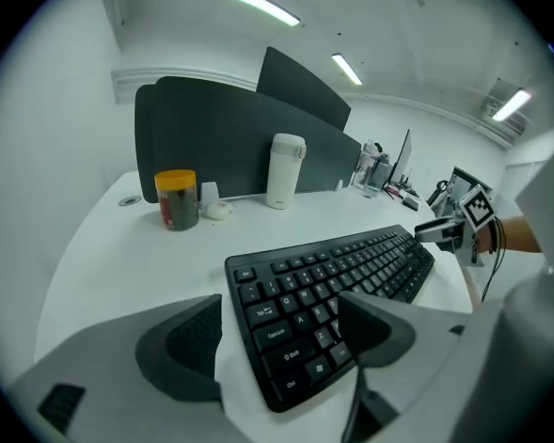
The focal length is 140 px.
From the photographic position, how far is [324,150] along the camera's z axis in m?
0.456

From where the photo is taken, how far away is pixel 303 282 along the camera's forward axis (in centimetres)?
13.5

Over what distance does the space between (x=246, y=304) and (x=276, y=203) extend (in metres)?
0.263

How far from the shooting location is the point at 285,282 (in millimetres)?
132

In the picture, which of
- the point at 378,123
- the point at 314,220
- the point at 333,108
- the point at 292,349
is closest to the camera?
the point at 292,349

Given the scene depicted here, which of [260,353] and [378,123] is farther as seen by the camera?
[378,123]

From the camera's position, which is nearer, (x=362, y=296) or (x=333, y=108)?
(x=362, y=296)

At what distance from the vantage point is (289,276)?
0.454 feet

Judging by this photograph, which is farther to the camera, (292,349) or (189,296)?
(189,296)

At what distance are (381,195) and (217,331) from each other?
115.6 centimetres

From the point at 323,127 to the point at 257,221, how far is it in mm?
368

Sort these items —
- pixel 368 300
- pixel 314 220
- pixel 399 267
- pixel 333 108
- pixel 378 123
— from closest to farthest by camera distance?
pixel 368 300
pixel 399 267
pixel 314 220
pixel 333 108
pixel 378 123

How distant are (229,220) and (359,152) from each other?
713mm

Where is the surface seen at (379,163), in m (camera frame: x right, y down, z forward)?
(0.557, -0.325, 0.652)

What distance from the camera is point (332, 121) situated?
612 mm

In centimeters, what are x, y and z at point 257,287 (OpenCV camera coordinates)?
(-1.8, 6.1, 12.3)

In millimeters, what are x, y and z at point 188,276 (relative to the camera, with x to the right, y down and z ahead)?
(-109, 66, 153)

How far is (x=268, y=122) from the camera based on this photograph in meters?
0.290

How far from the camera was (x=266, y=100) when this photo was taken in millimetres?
257

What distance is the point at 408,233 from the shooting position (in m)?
0.287

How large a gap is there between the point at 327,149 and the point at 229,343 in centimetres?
56.3

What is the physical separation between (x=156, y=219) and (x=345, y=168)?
0.719 meters

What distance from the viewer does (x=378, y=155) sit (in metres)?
0.635
